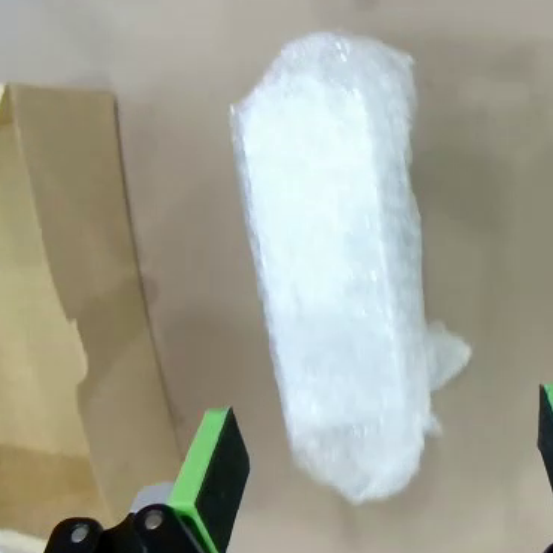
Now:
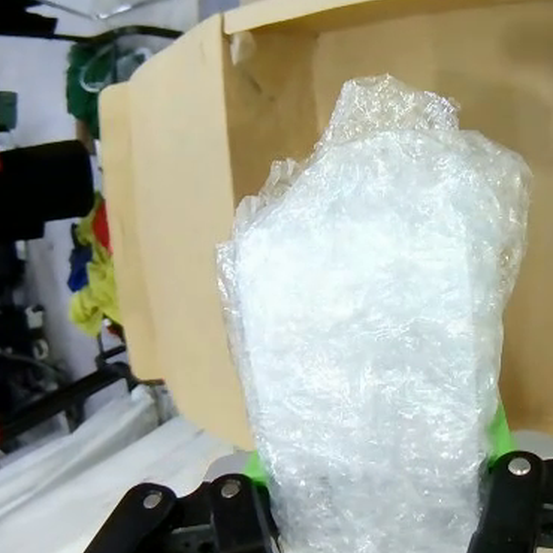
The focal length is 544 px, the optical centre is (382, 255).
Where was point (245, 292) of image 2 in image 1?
moved
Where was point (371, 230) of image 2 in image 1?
moved
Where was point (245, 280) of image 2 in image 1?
moved
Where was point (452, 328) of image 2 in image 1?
moved
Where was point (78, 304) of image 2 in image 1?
out of view
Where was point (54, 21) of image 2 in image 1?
out of view
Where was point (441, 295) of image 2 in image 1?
moved
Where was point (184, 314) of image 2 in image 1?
out of view
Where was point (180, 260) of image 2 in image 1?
out of view
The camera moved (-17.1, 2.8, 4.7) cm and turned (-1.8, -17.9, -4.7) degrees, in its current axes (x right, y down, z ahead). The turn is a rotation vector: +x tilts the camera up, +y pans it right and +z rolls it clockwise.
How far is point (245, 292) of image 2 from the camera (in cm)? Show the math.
Match in image 1: it moved, so can't triangulate
Estimated depth: about 10.2 cm
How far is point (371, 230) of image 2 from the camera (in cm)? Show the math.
Match in image 1: it moved, so can't triangulate
Estimated depth: about 9.8 cm
